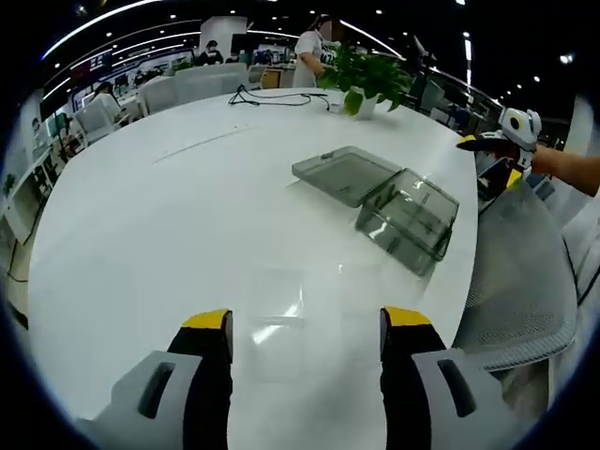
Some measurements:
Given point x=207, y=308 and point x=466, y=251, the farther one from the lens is point x=466, y=251.
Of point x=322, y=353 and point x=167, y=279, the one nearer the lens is point x=322, y=353.
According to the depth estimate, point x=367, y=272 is 0.21 m from the camera.
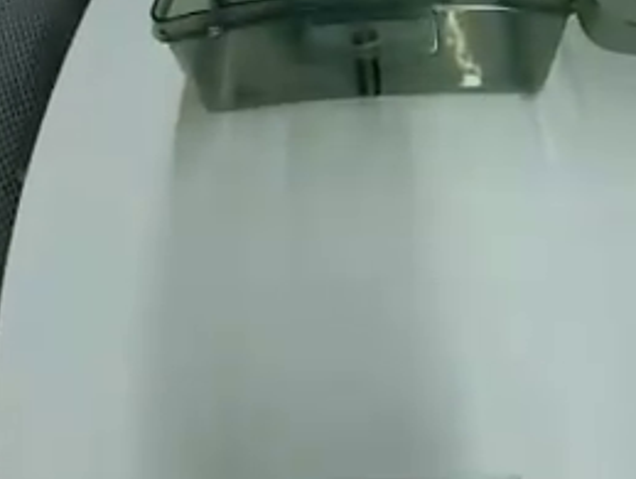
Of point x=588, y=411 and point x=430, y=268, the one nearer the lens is point x=588, y=411.
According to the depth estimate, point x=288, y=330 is 0.14 m from the camera.
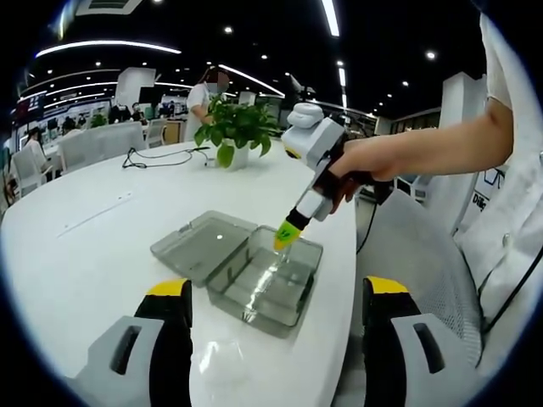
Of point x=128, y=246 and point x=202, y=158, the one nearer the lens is point x=128, y=246.
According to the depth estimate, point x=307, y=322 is 0.20 m from the camera.
